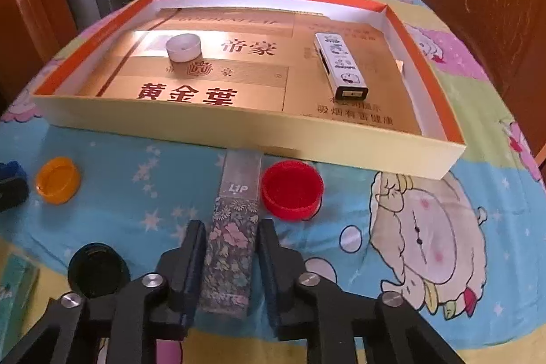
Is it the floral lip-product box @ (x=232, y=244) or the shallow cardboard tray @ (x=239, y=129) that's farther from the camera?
That's the shallow cardboard tray.
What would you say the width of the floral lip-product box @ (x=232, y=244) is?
About 1.8 cm, judging by the image.
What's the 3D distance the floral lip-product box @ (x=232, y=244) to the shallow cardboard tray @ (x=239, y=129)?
I get 6.4 cm.
